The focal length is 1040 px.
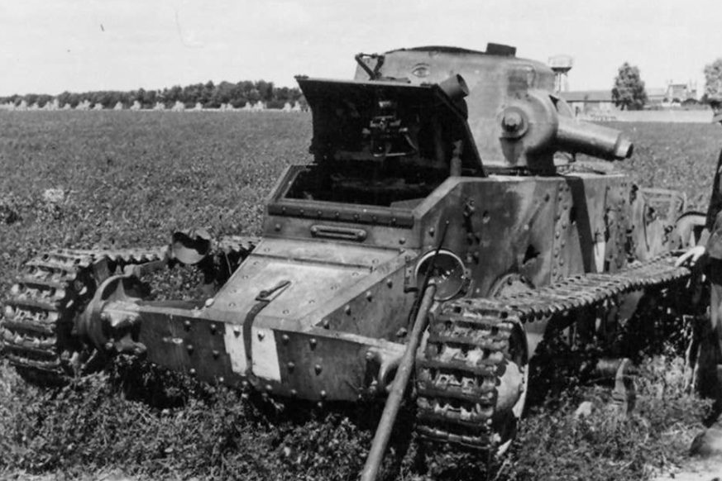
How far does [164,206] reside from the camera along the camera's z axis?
54.1ft

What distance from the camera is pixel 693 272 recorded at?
839 centimetres

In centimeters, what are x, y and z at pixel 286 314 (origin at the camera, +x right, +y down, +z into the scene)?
(-44, 43, 612)

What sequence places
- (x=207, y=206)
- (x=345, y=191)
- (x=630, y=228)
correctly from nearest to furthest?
(x=345, y=191), (x=630, y=228), (x=207, y=206)

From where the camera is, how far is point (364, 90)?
7008 millimetres

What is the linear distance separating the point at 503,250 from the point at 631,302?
1.87 meters

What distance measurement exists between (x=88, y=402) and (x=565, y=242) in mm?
3697

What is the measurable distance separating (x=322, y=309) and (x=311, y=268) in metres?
0.65

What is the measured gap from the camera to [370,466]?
192 inches

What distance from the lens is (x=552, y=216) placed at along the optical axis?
7709 millimetres

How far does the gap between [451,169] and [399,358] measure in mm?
1853

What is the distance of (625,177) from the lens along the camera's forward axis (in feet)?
30.4

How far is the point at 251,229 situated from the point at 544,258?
18.9 ft

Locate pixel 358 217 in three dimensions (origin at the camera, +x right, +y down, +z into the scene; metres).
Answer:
(-0.02, -0.15, 6.80)

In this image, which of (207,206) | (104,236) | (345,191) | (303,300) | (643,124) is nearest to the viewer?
(303,300)

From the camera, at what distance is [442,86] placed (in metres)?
6.69

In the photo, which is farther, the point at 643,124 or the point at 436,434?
the point at 643,124

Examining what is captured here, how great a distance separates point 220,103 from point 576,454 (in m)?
74.9

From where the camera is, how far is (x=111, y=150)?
29134mm

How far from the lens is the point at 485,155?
26.2ft

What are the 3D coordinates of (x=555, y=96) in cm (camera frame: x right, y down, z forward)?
(156, -116, 841)

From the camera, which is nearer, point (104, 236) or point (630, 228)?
point (630, 228)

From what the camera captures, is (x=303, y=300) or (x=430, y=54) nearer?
(x=303, y=300)
